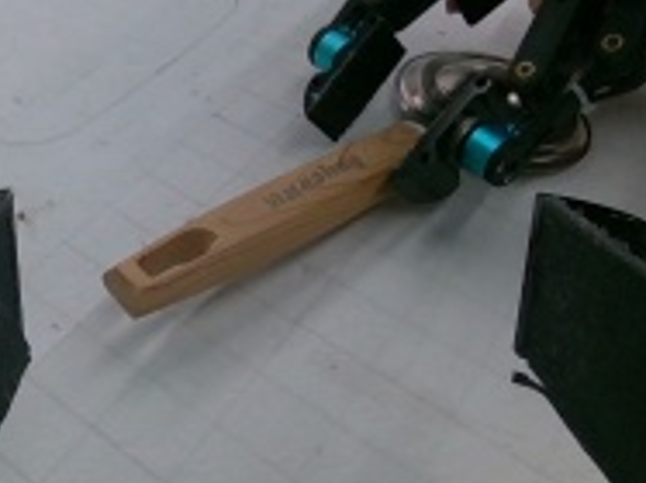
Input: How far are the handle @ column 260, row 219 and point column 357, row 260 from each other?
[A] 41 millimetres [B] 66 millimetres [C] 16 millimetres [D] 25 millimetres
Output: A
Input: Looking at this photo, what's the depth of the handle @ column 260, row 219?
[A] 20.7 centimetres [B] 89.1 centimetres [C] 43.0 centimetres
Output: A
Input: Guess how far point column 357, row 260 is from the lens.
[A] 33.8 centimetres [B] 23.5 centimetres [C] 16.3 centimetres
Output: B
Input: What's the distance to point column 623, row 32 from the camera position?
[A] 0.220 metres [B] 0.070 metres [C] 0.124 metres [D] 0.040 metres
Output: A
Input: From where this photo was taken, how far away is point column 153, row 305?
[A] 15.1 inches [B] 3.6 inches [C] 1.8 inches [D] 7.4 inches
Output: D
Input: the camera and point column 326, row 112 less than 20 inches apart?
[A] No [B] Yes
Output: B
